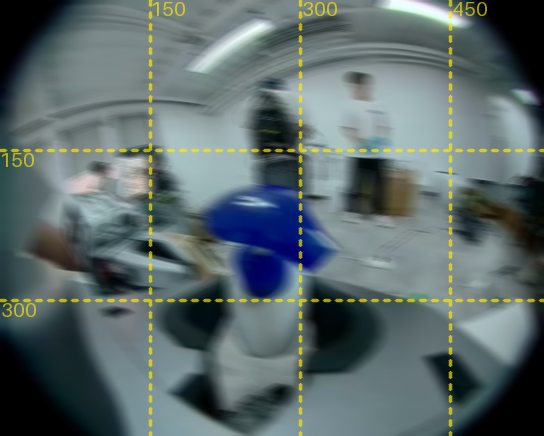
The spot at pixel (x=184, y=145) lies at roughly 2.14 meters from the camera.
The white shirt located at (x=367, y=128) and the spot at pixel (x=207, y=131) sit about 3.09 meters from each other.
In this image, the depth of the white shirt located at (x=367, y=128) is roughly 1.04 meters.
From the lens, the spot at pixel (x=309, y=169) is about 2.40 meters away.
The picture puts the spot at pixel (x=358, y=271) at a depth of 0.93 meters.
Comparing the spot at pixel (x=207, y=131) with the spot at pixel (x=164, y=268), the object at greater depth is the spot at pixel (x=207, y=131).
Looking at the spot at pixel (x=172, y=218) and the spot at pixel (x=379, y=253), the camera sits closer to the spot at pixel (x=379, y=253).
